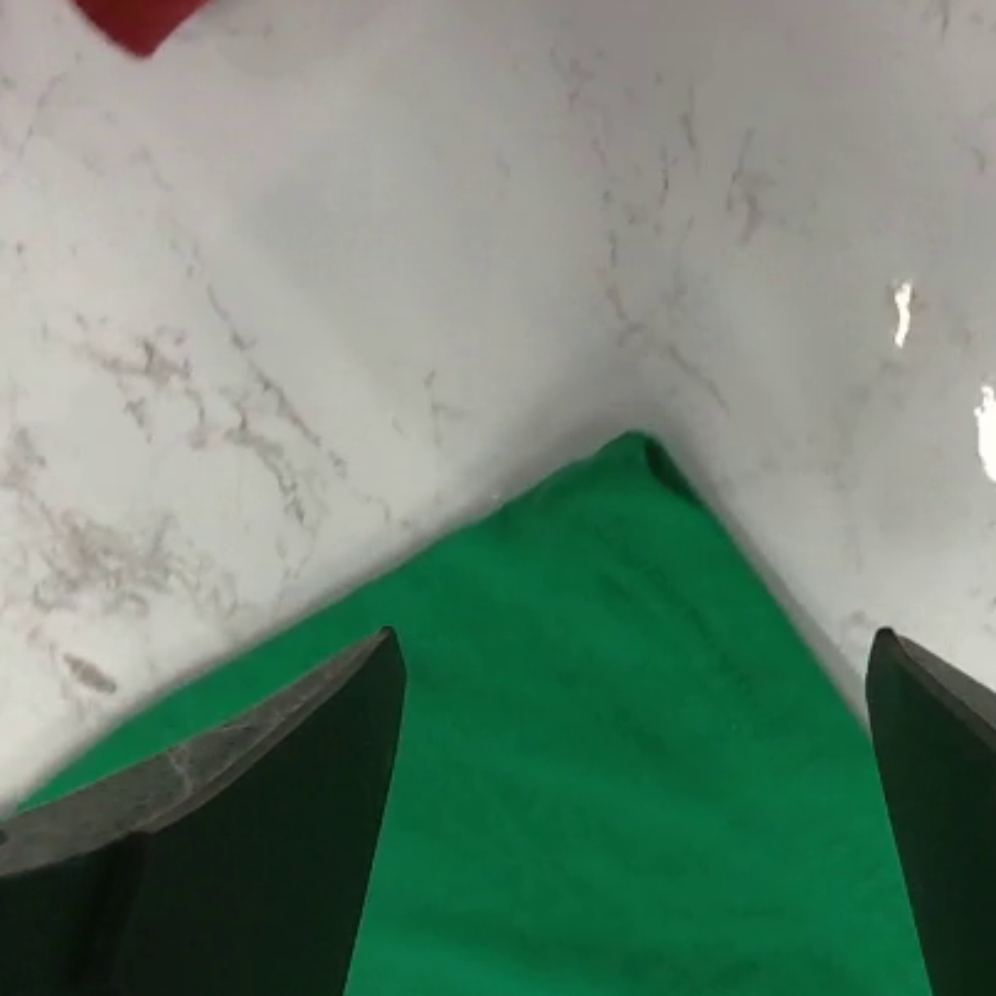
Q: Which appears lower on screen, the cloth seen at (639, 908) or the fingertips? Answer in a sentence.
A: The cloth seen at (639, 908) is lower in the image.
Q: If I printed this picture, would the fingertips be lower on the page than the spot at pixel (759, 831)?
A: No.
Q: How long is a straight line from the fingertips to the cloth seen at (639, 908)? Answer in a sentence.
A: The cloth seen at (639, 908) lies roughly 80 mm from the fingertips.
